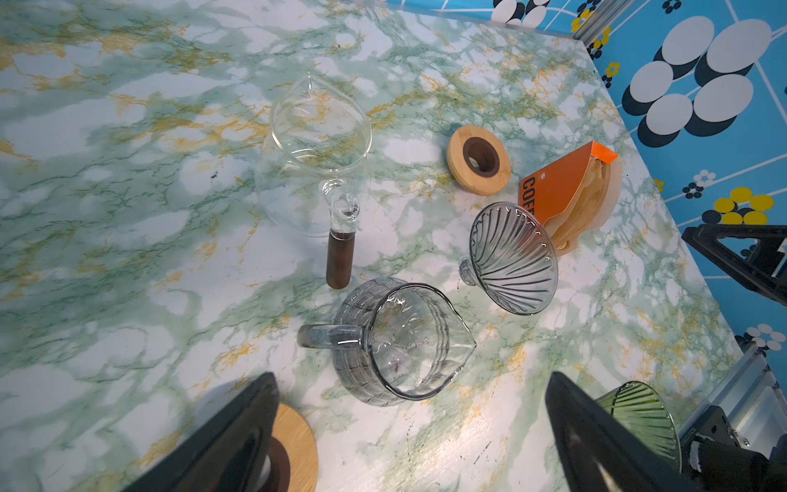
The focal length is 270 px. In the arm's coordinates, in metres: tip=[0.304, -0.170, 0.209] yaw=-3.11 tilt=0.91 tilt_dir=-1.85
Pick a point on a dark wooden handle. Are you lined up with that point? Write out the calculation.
Dark wooden handle: at (340, 261)
Going straight down, the gripper lands at: (333, 362)
Error right in the picture ≈ -0.009 m (as if seen from straight overhead; perspective puts the point's pixel right of the landing spot)
Error up in the picture ≈ 0.074 m
Picture right, in the arm's axes = (cos(yaw), sin(yaw)) = (cos(-3.11), sin(-3.11)) = (-1.000, -0.032)
Picture up, in the arm's axes = (-sin(yaw), cos(yaw)) = (0.032, -1.000)
Move = error right × picture right + error up × picture up = -0.009 × (-1.000, -0.032) + 0.074 × (0.032, -1.000) = (0.011, -0.074) m
New position = tip + move = (0.304, -0.170) + (0.011, -0.074) = (0.315, -0.244) m
Length of the move = √(0.011² + (-0.074)²) = 0.075 m
Lined up (within 0.02 m)? 0.075 ≥ 0.02, so no
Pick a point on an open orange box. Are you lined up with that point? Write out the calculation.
Open orange box: at (571, 191)
Going straight down, the gripper lands at: (333, 362)
Error right in the picture ≈ 0.257 m
Error up in the picture ≈ 0.175 m
Picture right, in the arm's axes = (cos(yaw), sin(yaw)) = (cos(-3.11), sin(-3.11)) = (-1.000, -0.032)
Picture up, in the arm's axes = (-sin(yaw), cos(yaw)) = (0.032, -1.000)
Move = error right × picture right + error up × picture up = 0.257 × (-1.000, -0.032) + 0.175 × (0.032, -1.000) = (-0.251, -0.183) m
New position = tip + move = (0.304, -0.170) + (-0.251, -0.183) = (0.053, -0.353) m
Length of the move = √((-0.251)² + (-0.183)²) = 0.311 m
Lined up (within 0.02 m)? 0.311 ≥ 0.02, so no
